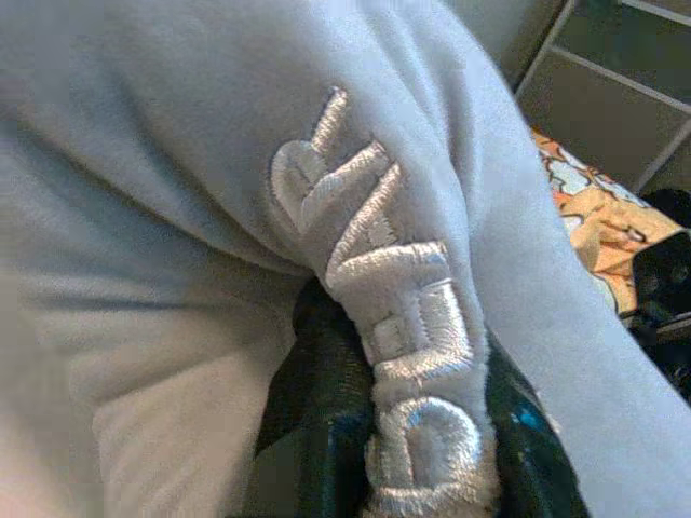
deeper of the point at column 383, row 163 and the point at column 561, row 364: The point at column 561, row 364
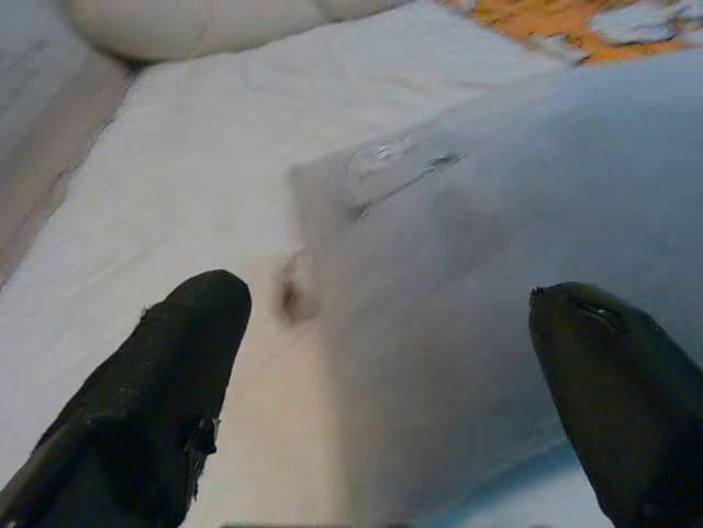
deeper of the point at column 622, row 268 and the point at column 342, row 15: The point at column 342, row 15
